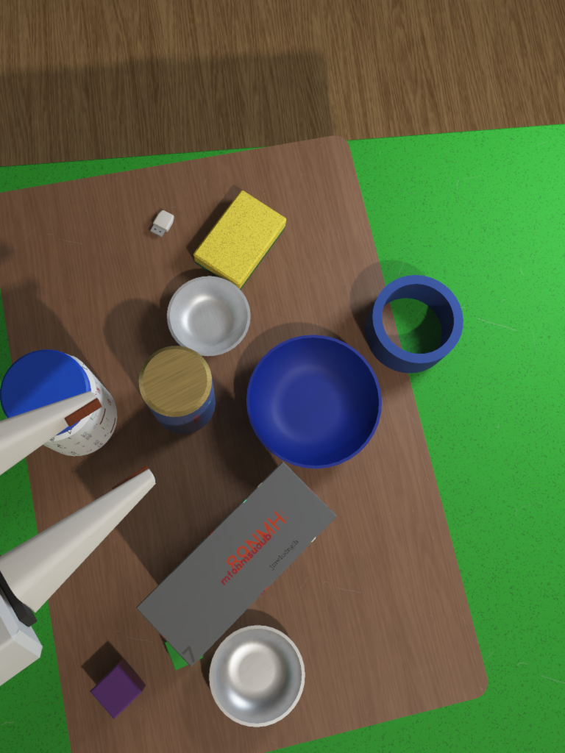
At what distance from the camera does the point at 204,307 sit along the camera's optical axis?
0.811m

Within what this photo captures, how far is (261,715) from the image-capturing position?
0.718m

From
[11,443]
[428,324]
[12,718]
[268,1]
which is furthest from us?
[268,1]

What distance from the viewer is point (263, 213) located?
81.5 centimetres

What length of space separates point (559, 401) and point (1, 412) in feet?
1.965

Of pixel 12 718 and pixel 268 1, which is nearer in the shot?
pixel 12 718

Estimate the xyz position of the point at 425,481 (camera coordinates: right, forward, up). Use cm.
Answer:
(15.2, 78.9, -11.1)

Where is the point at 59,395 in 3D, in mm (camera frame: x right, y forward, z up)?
(-191, 641, -16)

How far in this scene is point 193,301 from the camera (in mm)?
809

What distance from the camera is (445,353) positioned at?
77.0cm

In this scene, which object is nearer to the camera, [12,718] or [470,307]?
[12,718]

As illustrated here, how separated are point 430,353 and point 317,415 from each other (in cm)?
13.5

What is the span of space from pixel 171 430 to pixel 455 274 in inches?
14.22

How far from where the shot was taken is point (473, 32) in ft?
6.488

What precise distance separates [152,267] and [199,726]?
0.476 metres

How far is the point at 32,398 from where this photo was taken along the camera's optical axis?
639 millimetres

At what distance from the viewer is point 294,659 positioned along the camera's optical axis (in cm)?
73.0

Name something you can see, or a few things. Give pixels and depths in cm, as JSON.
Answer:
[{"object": "cube", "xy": [118, 689], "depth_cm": 69.6}, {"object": "bowl", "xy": [314, 401], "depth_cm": 79.6}]
